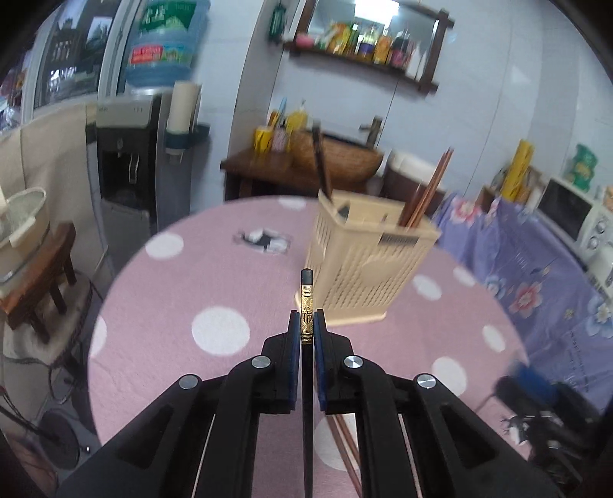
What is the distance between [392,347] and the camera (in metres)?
0.293

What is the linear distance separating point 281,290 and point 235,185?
0.748 meters

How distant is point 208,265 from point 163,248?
9.1 centimetres

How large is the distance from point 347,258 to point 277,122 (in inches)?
41.01

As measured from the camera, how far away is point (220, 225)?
42.9 centimetres

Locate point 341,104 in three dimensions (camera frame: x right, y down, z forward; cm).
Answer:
(17.2, -75.3, 97.7)

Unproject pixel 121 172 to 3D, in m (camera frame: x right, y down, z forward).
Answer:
(-0.674, -0.308, 0.612)

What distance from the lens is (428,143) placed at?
1008 mm

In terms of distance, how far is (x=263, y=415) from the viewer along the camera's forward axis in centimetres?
18.8

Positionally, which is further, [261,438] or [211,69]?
[211,69]

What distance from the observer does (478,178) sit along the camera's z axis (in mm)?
1044

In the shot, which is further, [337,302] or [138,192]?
[138,192]

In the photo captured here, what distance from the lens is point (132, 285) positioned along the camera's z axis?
0.261 m

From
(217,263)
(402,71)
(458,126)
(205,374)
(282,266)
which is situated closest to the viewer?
(205,374)

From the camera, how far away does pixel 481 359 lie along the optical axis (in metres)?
0.295

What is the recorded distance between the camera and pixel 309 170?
0.824 meters

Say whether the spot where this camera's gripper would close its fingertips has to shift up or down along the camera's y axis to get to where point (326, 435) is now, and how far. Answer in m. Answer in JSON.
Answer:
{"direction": "down", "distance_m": 0.141}

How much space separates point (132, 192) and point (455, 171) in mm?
1537

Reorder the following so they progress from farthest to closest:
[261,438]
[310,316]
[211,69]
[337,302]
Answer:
[211,69] → [337,302] → [261,438] → [310,316]

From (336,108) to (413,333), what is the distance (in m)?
1.088

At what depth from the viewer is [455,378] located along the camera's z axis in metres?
0.259

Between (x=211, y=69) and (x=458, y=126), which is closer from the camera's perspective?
(x=211, y=69)

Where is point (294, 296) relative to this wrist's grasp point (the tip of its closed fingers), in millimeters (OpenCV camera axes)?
(-17, 21, 201)

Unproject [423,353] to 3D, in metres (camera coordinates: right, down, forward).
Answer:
(0.168, 0.140, 0.290)

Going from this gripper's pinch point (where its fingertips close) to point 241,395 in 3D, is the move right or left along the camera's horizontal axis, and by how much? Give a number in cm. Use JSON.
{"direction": "left", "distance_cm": 1.9}

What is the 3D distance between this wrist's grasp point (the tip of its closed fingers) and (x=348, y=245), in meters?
0.106

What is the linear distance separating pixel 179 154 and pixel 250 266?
55.5cm
